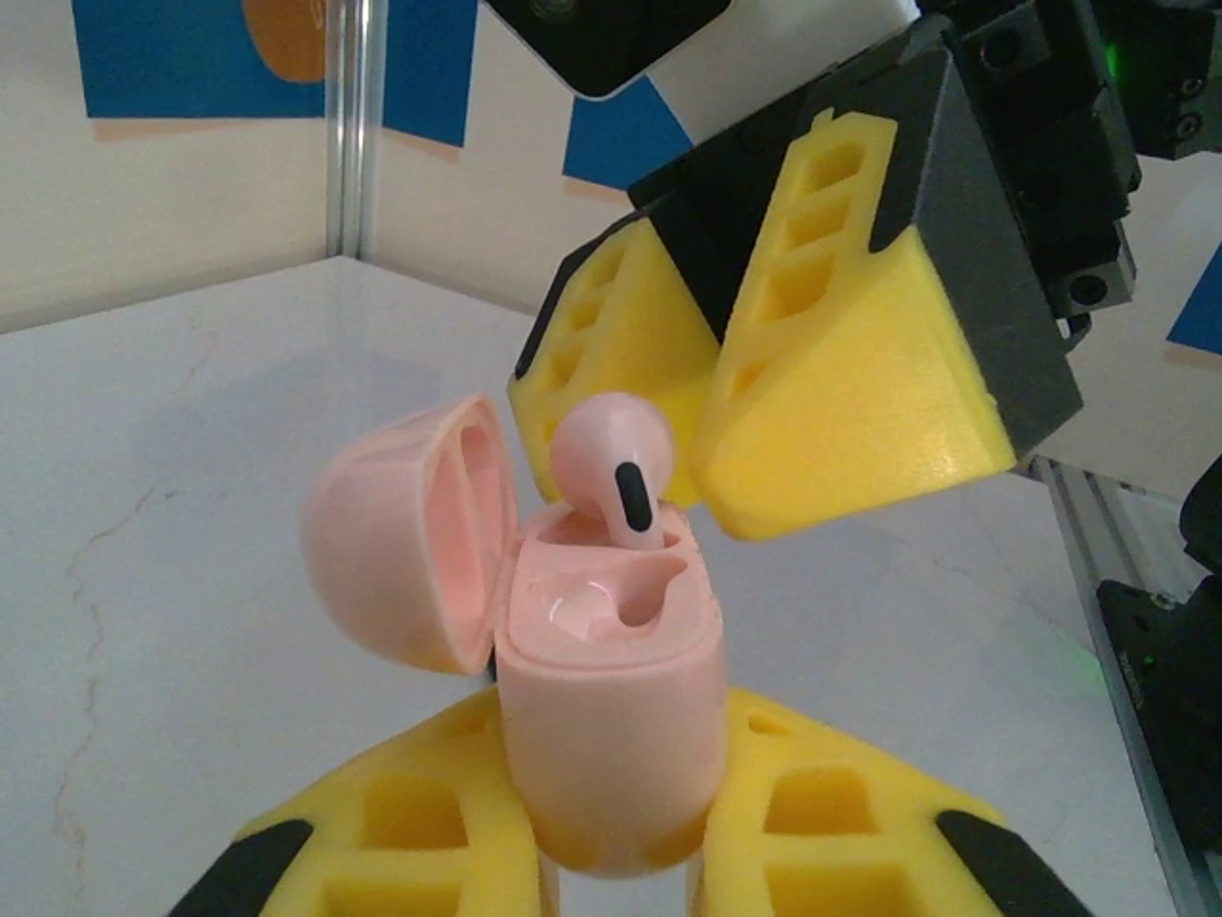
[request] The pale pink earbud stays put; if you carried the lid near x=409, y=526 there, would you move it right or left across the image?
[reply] right
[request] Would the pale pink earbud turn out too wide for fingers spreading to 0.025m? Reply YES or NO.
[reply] NO
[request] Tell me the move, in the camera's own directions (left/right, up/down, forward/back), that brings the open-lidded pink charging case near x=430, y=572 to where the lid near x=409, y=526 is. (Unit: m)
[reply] left 0.001m, up 0.004m and back 0.001m
